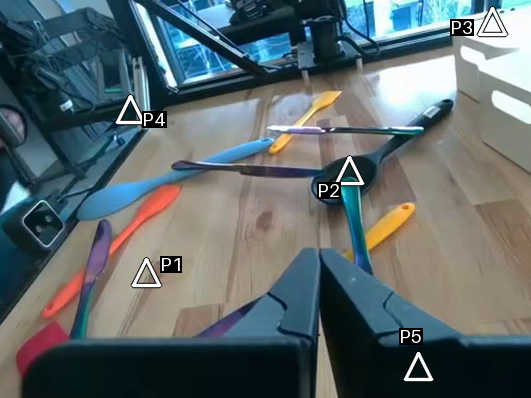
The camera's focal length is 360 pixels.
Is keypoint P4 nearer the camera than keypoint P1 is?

No.

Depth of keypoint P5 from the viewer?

4.3 centimeters.

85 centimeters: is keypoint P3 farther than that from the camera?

No.

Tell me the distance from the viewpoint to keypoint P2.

37.0 centimeters.

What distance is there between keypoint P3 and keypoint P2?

33.1 centimeters.

